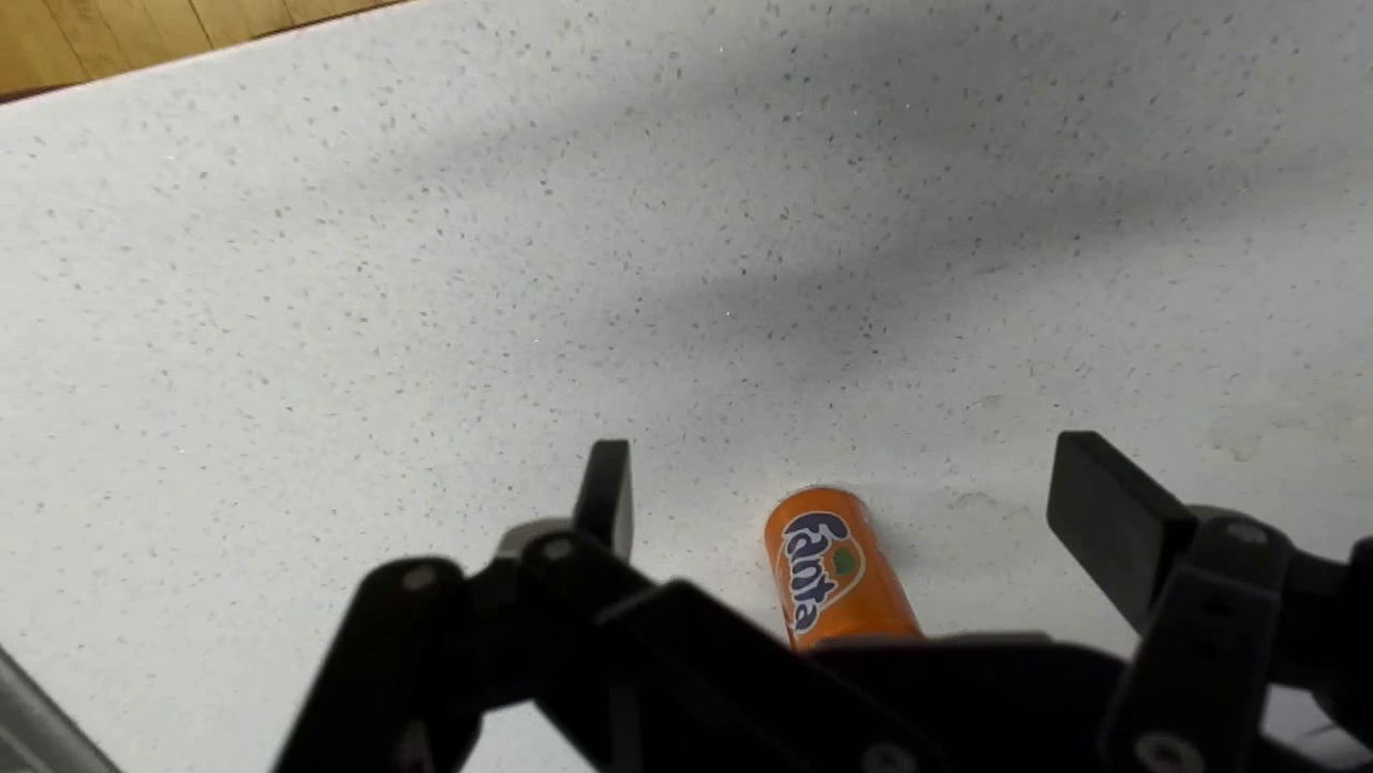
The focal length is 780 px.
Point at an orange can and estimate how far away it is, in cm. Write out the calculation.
Location: (841, 592)
Edge pixels: (777, 586), (883, 558)
Span in the image = √((883 − 777)² + (586 − 558)²) = 110 px
Physical span ≈ 5.1 cm
Distance from the camera = focal length × physical span ÷ span in the image = 780 × 5.1 ÷ 110 = 36.2 cm
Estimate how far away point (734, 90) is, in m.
0.308
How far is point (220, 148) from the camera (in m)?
0.302
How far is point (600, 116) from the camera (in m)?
0.308
